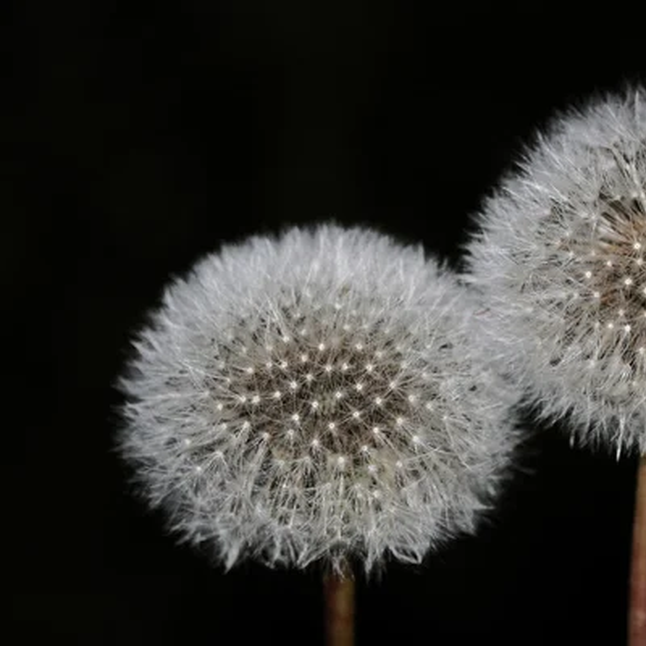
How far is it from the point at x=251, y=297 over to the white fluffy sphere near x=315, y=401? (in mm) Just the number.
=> 16
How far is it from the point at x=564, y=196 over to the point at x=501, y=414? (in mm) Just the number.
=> 27
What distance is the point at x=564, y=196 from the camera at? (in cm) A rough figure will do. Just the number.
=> 20
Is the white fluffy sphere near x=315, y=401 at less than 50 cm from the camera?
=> Yes
